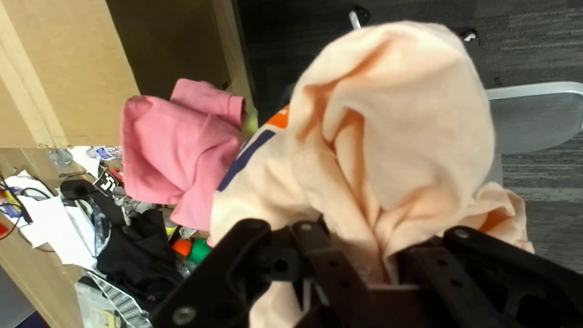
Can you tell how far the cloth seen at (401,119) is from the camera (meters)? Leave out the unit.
0.119

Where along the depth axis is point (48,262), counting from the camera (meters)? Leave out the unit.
1.266

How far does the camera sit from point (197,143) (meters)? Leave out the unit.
0.275

